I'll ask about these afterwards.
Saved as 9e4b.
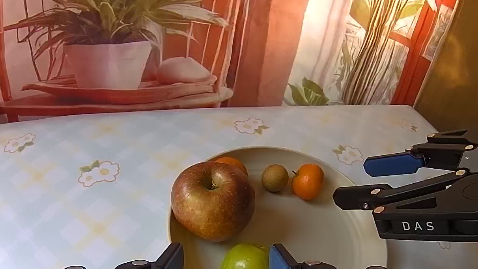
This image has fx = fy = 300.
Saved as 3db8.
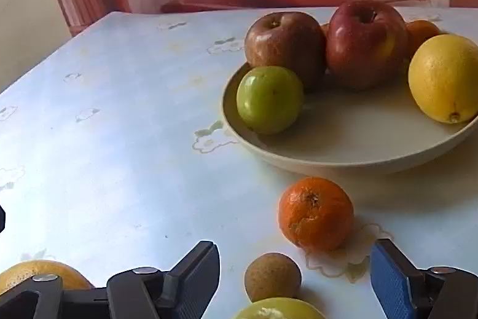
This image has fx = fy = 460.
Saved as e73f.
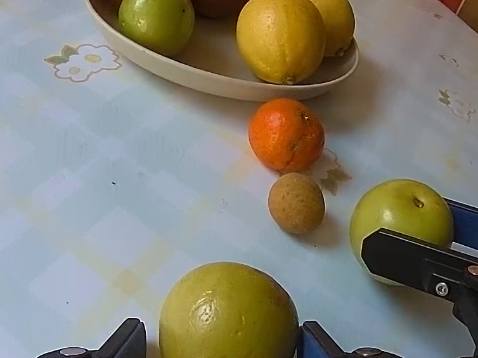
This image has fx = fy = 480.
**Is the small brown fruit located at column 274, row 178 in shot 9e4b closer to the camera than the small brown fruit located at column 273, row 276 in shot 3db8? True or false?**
False.

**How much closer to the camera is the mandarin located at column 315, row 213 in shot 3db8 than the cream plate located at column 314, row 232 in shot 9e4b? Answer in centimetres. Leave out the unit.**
4.6

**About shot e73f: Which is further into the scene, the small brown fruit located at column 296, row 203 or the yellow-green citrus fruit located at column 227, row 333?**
small brown fruit

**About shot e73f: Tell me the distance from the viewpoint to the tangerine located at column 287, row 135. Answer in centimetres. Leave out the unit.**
22.9

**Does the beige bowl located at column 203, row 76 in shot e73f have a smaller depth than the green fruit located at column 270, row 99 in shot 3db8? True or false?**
True.

